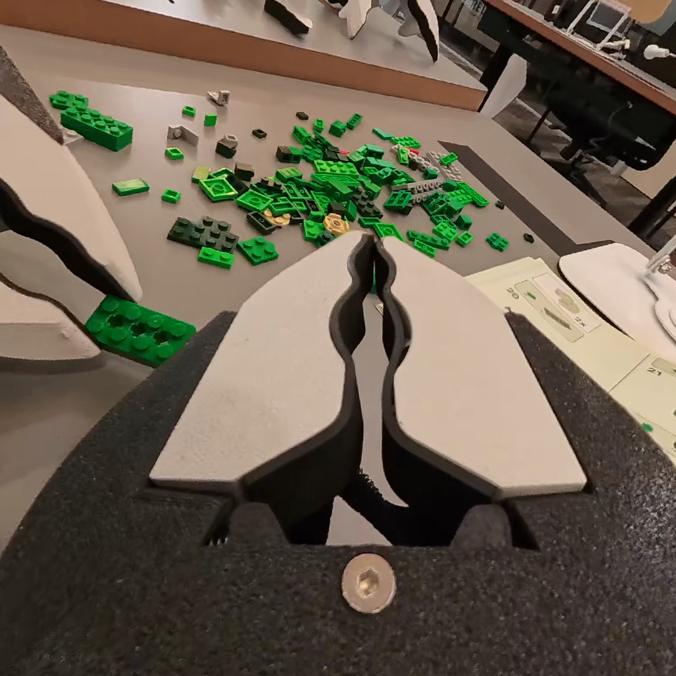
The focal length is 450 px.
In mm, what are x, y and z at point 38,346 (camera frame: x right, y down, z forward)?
(-86, 0, 141)

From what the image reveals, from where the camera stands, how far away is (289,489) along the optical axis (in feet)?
0.235

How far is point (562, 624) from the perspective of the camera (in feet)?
0.163

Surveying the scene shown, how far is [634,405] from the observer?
0.245m

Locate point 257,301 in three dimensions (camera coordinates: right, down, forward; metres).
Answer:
(-0.017, -0.009, 0.099)

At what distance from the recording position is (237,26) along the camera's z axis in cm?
37.6

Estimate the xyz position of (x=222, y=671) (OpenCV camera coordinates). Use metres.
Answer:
(-0.010, 0.031, 0.050)

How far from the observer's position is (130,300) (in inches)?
6.38

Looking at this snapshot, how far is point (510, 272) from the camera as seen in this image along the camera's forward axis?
31.9cm

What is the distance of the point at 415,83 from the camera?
49.2 cm

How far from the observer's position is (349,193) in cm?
29.1

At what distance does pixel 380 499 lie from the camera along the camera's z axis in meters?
0.177
